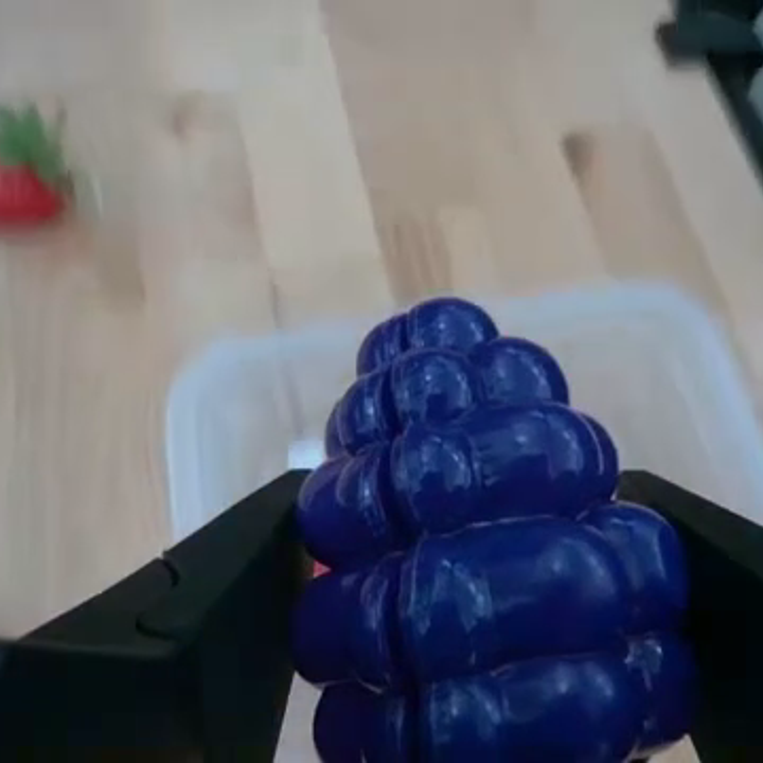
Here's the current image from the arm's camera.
The strawberry lies roughly 22.3 centimetres from the fingertips.
